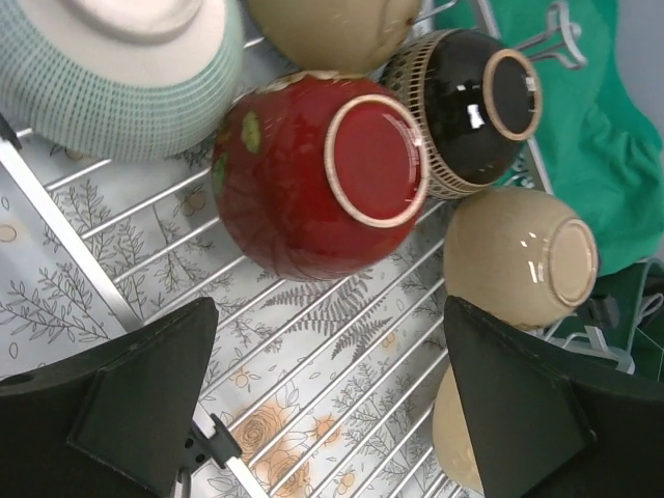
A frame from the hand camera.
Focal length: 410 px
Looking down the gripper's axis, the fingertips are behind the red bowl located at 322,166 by 54 millimeters.
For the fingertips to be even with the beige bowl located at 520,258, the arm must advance 82 millimeters.
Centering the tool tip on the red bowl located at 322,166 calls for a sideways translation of 3 millimeters left.
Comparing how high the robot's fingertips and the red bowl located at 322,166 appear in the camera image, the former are lower.
